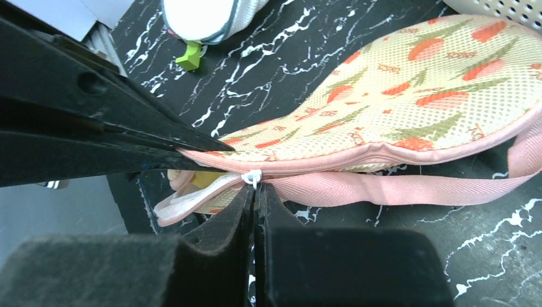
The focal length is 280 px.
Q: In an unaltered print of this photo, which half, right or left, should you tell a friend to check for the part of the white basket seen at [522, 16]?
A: right
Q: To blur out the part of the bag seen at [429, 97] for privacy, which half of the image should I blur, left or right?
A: right
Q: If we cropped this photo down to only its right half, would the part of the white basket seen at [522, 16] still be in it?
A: yes
